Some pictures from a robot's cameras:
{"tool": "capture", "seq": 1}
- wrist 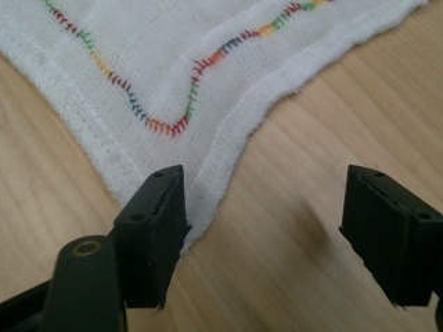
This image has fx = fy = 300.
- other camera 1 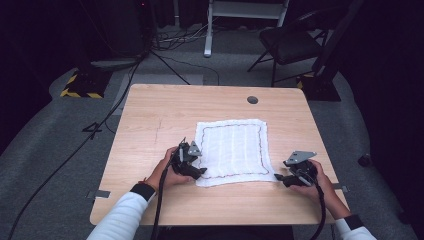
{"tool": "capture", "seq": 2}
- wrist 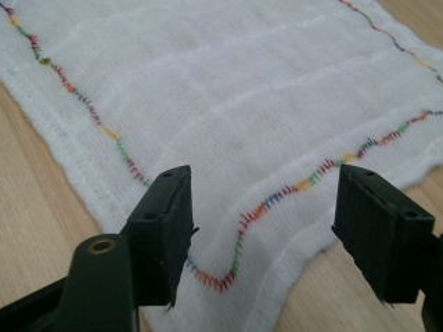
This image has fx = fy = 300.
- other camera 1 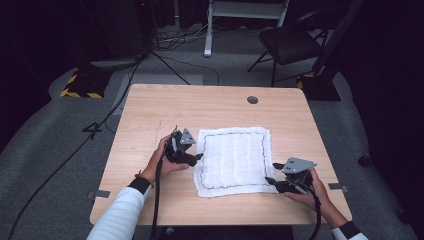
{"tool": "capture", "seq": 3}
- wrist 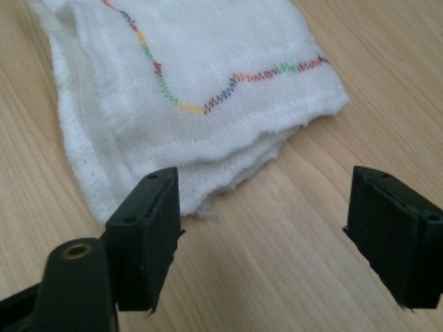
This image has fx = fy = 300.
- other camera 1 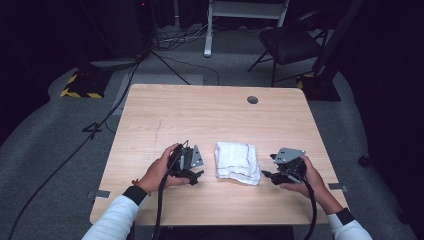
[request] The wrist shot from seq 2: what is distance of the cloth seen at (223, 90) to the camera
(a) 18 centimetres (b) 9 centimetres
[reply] a
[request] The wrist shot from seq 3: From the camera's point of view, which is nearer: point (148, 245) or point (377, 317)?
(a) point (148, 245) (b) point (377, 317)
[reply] a
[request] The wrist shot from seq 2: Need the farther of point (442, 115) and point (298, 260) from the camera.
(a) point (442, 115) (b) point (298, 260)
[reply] a
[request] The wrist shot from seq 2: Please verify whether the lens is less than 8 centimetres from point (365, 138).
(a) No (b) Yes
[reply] a
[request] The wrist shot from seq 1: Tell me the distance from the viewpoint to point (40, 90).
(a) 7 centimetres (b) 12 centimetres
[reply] b
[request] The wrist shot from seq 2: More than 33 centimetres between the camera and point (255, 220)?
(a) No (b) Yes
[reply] a
